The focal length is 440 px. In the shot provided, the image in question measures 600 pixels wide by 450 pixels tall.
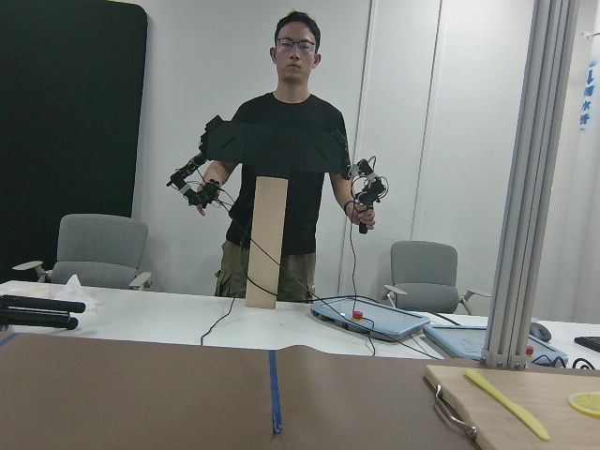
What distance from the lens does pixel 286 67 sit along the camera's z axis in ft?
4.996

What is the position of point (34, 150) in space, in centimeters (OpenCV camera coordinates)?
(-137.9, -39.9, 225.2)

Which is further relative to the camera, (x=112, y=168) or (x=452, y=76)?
(x=452, y=76)

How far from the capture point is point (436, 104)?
8.665ft

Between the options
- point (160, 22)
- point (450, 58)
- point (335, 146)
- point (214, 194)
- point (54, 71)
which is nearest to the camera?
point (335, 146)

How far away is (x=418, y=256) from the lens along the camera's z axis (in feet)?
8.359

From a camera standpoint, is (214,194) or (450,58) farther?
(450,58)

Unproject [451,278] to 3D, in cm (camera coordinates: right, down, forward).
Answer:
(90.0, 30.7, 260.3)

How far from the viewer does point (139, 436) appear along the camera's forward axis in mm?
451

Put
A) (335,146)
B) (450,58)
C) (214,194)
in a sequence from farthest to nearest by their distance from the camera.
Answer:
(450,58) → (214,194) → (335,146)

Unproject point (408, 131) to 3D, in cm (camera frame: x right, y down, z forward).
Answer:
(65.2, -58.0, 264.0)

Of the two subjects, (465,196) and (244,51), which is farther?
(465,196)

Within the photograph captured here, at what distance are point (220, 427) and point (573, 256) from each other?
261.6 centimetres

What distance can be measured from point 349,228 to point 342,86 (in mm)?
839

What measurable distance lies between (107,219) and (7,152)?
0.620 metres

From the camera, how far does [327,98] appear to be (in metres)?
2.563

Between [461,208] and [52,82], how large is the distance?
2425 millimetres

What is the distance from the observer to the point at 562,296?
2.521 meters

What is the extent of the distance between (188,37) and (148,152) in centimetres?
67.7

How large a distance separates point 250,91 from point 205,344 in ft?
6.064

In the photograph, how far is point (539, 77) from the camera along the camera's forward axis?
0.694m

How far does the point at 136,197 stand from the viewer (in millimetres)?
2499

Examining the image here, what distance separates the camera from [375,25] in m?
2.544
